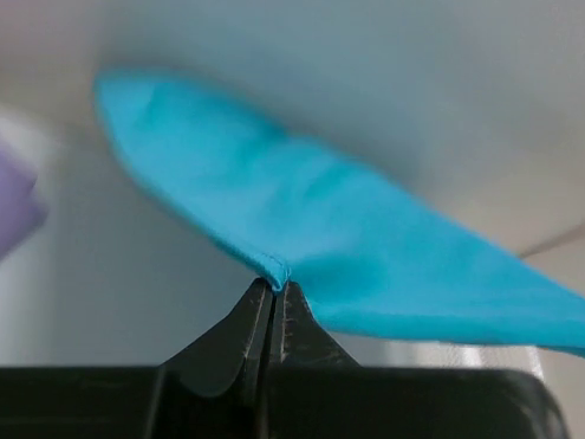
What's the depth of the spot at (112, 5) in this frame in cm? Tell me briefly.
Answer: It's roughly 43.6 cm from the lens.
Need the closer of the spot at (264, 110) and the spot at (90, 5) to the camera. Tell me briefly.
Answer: That would be the spot at (90, 5).
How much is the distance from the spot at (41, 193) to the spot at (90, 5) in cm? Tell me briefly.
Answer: Best guess: 20.0 cm.
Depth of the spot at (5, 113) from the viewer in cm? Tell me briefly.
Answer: 51.9 cm or so.
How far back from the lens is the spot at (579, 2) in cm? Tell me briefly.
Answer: It's roughly 46.3 cm from the lens.
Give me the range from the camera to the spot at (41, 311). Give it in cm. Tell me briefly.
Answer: It's roughly 44.7 cm from the lens.
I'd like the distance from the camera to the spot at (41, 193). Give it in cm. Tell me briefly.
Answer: Approximately 50.0 cm.
